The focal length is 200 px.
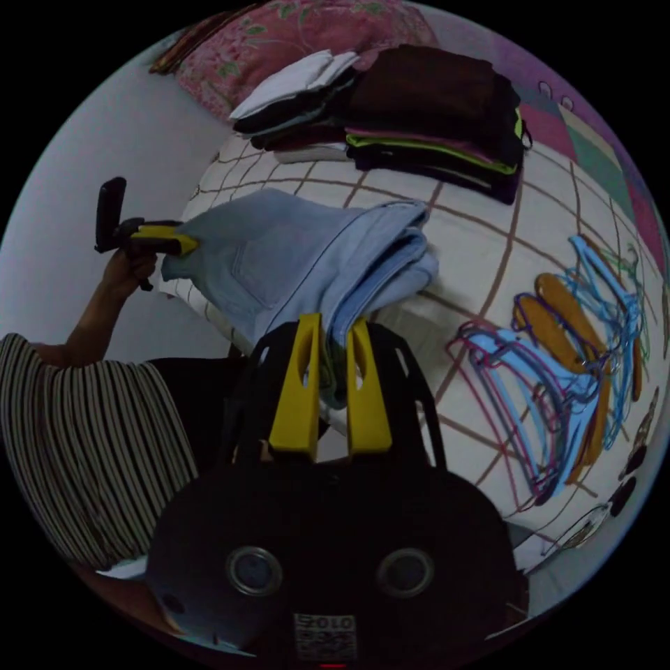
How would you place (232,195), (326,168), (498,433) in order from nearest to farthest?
(498,433), (326,168), (232,195)

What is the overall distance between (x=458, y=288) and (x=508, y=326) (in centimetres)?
14.7

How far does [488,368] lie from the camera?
0.344 meters

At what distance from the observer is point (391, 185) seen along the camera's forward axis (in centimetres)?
44.1

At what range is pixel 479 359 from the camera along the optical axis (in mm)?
358

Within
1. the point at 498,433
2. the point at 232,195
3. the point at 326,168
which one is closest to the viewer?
the point at 498,433

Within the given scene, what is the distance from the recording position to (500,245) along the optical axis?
13.24 inches

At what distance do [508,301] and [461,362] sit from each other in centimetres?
18.2

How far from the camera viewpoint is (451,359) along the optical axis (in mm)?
390

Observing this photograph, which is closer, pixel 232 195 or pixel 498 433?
pixel 498 433

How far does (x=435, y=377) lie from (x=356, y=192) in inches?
21.60

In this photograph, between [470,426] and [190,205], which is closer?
[470,426]

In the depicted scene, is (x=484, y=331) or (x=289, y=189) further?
(x=289, y=189)

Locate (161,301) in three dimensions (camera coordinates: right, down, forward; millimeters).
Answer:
(-1211, -283, 1022)

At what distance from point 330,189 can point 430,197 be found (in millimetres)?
309

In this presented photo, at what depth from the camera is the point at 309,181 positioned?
546 mm

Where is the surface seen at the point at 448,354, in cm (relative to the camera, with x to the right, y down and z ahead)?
(24.6, 2.6, 39.2)

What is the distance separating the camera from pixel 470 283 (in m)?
0.372

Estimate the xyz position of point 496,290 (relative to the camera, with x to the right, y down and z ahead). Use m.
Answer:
(0.359, -0.117, 0.347)

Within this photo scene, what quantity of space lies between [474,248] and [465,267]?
58 mm

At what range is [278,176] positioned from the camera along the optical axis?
60.8 cm

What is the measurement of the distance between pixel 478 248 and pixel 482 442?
0.453 metres

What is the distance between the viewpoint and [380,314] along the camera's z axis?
45.3 cm
